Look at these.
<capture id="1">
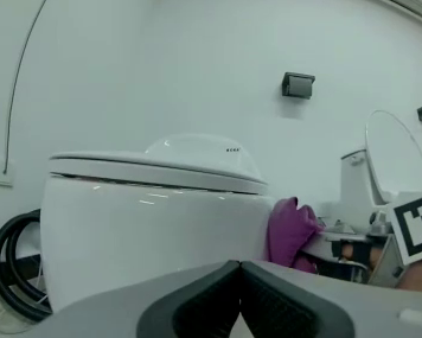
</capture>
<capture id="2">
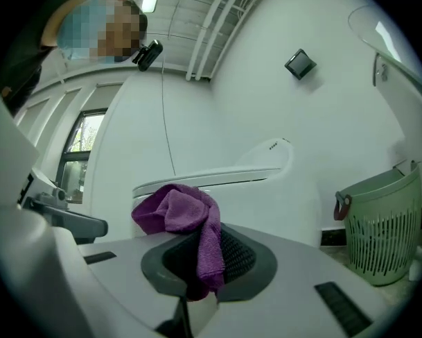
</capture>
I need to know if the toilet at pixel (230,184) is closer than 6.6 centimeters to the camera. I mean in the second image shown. No
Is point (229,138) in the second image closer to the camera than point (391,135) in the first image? No
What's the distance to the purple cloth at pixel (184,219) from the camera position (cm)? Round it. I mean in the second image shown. 9
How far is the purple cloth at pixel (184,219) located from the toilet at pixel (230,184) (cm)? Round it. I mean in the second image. 9
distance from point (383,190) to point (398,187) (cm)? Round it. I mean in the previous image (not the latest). 9
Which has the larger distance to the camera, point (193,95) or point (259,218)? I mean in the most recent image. point (193,95)
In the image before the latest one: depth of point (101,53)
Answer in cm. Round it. 86
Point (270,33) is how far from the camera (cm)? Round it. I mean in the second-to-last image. 105
